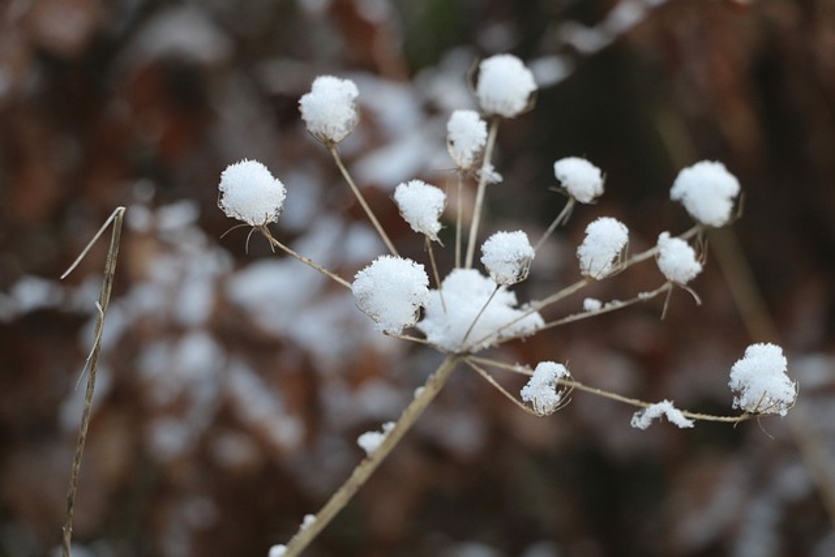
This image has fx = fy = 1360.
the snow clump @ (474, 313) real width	2.2 cm.
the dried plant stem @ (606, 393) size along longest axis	4.8 cm.
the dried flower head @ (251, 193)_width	1.2 cm.
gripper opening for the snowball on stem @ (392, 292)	1.2 cm.
